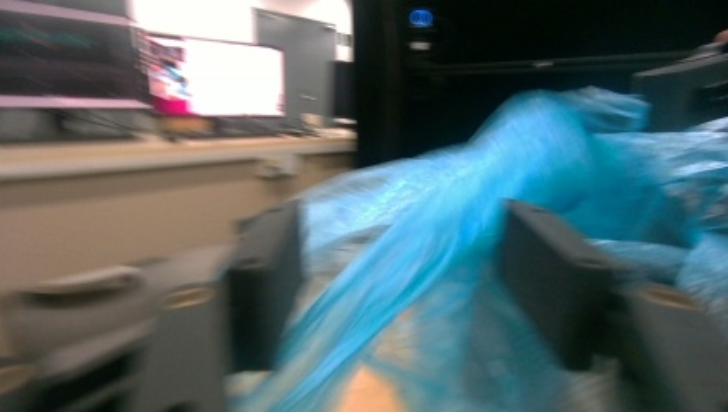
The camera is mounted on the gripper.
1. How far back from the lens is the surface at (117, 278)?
1.68 meters
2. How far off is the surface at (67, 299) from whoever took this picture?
1.61 meters
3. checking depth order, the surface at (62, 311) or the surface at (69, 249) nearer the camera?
The surface at (69, 249)
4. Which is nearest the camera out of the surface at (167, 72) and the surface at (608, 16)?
The surface at (608, 16)
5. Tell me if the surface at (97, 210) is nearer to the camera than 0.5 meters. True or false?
False
